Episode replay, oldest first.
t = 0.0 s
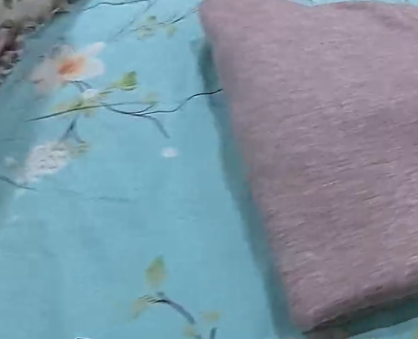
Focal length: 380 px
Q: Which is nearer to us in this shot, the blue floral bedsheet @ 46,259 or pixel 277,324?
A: pixel 277,324
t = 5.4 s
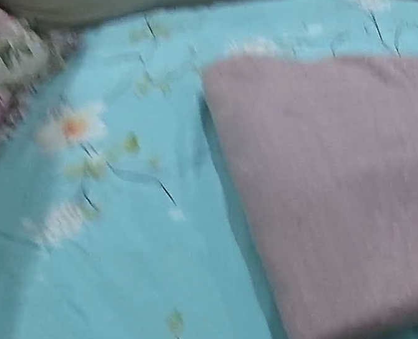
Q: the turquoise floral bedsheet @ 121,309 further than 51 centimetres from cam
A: no
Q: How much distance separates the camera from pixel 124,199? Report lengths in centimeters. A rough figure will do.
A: 34 centimetres
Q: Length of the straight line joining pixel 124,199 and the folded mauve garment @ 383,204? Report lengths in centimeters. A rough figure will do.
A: 22 centimetres
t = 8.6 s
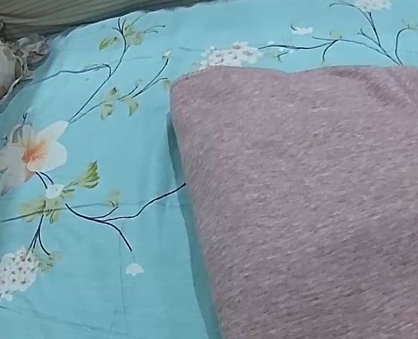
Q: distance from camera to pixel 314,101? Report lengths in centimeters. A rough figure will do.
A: 30 centimetres
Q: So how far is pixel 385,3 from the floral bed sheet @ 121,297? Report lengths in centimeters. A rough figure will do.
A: 51 centimetres
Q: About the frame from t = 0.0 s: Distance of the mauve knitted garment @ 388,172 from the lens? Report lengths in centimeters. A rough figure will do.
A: 19 centimetres
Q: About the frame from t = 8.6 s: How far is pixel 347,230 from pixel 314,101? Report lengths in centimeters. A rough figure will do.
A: 13 centimetres
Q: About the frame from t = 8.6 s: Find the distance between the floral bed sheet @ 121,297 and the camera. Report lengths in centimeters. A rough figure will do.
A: 25 centimetres
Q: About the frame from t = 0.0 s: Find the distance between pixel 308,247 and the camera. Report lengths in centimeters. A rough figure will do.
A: 17 centimetres
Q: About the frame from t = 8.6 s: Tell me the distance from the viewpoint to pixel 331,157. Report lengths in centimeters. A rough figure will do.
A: 25 centimetres
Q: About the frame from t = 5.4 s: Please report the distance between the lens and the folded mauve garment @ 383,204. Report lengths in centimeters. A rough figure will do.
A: 23 centimetres
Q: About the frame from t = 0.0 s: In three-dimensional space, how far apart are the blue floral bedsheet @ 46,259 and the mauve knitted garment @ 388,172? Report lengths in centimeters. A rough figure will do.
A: 21 centimetres
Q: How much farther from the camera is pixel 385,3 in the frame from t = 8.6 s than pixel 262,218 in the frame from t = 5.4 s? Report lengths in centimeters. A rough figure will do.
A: 24 centimetres
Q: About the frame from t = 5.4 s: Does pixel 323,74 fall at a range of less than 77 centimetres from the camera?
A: yes
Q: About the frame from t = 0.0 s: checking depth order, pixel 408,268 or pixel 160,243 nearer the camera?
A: pixel 408,268
